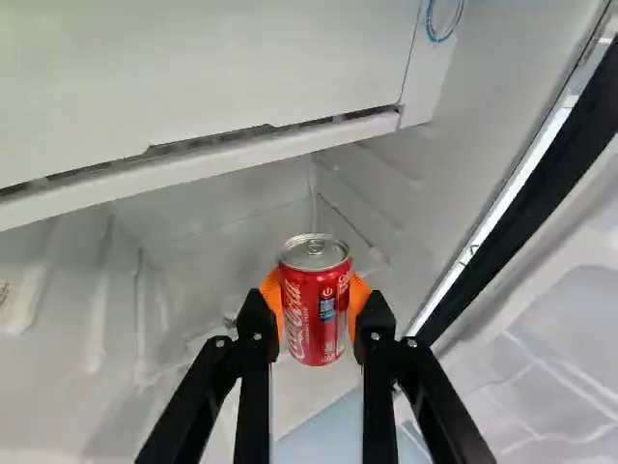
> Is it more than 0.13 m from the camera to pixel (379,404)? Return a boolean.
false
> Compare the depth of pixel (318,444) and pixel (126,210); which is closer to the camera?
pixel (126,210)
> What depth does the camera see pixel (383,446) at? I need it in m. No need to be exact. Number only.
0.08
